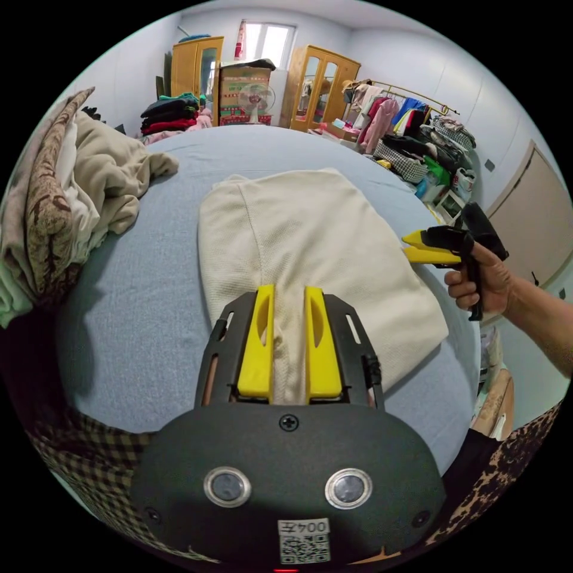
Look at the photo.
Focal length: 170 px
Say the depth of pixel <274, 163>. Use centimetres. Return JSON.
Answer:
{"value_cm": 37}
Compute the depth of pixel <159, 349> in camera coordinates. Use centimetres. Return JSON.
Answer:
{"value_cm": 15}
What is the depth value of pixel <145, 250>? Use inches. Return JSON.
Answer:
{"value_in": 8}
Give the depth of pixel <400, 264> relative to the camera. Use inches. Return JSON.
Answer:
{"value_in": 9}
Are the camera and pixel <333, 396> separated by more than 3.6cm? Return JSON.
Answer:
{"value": true}
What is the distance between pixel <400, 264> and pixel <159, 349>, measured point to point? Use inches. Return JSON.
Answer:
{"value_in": 14}
